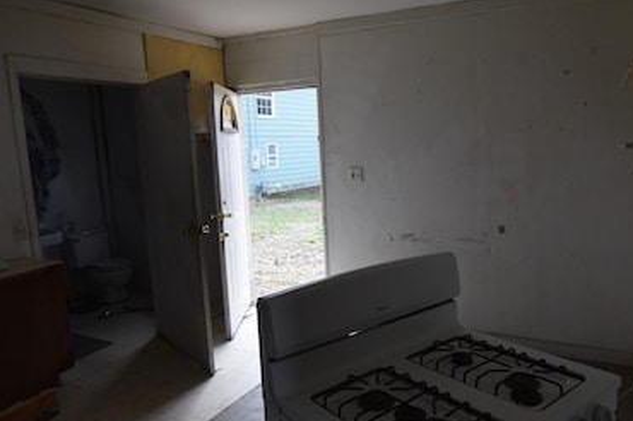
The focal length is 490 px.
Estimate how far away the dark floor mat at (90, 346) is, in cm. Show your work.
Edge pixels: (74, 343), (112, 343)
Actual size: about 28.6 cm
Apparent size = 112 - 74 = 38 px
Distance = focal length * actual size / apparent size = 490 * 28.6 / 38 = 368.8 cm
